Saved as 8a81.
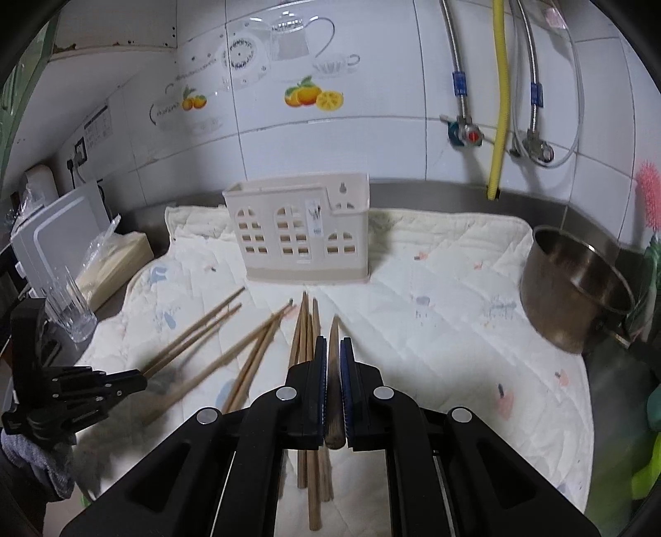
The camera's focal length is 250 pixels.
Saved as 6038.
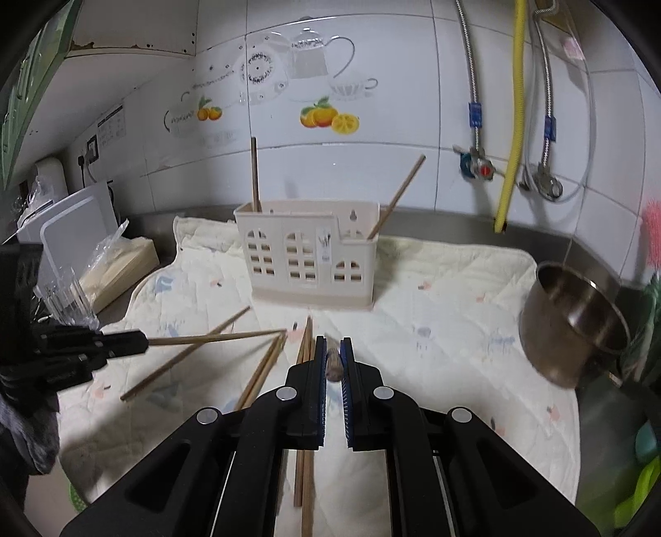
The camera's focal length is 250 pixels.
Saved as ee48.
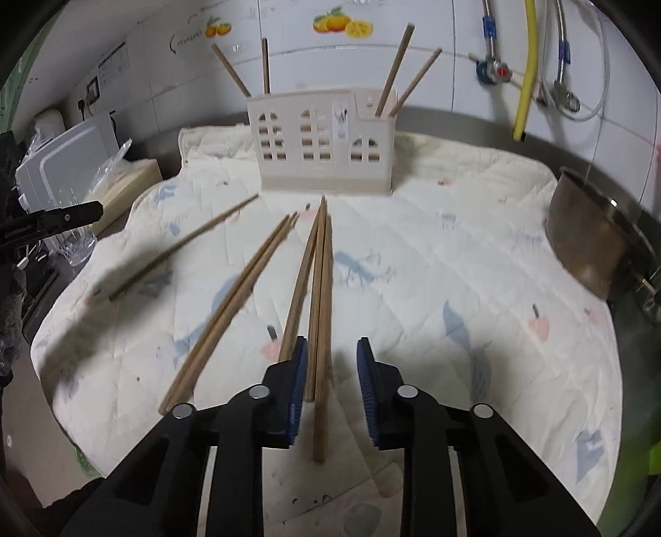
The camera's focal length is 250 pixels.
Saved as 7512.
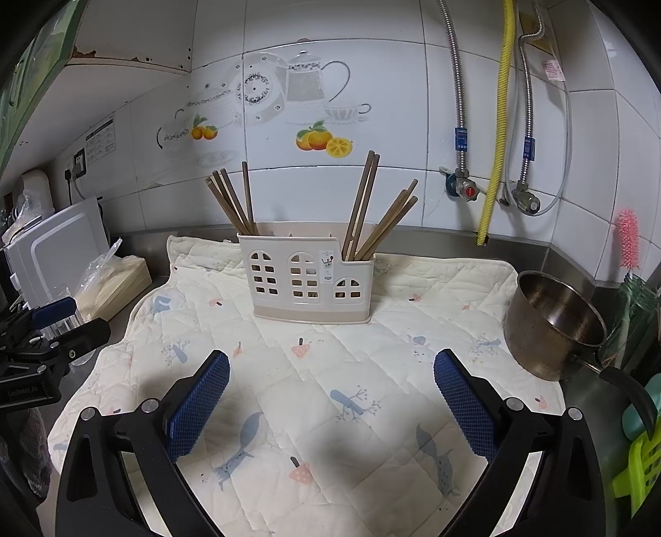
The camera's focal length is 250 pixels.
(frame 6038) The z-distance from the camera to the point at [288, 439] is 6.5 centimetres.
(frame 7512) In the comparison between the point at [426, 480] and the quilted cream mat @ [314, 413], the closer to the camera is the point at [426, 480].
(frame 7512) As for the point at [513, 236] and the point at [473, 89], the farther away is the point at [513, 236].
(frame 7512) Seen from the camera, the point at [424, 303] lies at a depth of 42.5 centimetres.
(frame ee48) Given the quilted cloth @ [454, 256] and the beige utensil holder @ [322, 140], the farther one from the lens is the beige utensil holder.
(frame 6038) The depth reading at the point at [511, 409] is 19.8 centimetres.
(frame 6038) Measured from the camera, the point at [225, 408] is 22.9 centimetres away.
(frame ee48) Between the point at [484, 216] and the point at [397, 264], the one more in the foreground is the point at [397, 264].
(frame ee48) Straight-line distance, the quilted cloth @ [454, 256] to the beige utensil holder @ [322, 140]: 20.5 centimetres.
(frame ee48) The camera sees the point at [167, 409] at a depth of 12.8 centimetres.
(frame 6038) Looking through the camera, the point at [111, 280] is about 39.7 centimetres away.
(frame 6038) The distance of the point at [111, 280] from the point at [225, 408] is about 42.0 centimetres.
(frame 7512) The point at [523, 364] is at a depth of 27.3 centimetres.
